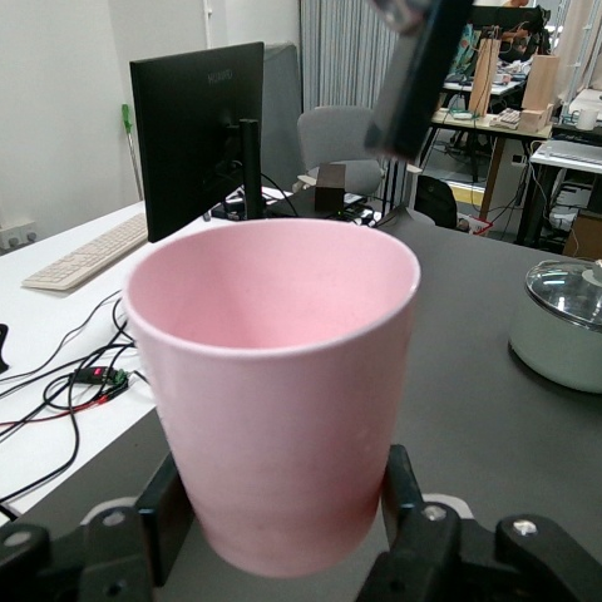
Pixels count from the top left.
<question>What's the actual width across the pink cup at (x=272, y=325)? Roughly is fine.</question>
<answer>6 centimeters</answer>
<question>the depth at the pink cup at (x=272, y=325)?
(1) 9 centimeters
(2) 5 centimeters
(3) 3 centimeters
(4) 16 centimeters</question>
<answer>(4) 16 centimeters</answer>
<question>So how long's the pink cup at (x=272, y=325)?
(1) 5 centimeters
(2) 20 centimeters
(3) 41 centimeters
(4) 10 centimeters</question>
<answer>(4) 10 centimeters</answer>
